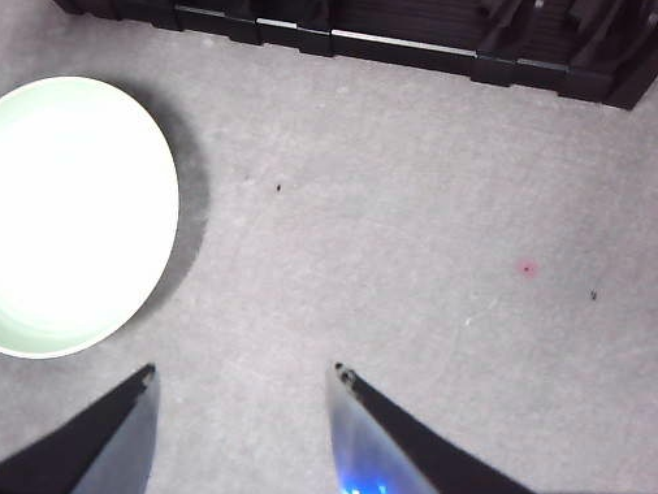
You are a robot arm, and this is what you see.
The straight-line distance between the gripper tips and the rack at column 372, row 8 is 32.6 cm.
To be level with the green plate at column 53, row 216, the gripper must still advance 30.7 cm.
Horizontally, the green plate at column 53, row 216 is offset from the gripper to the left.
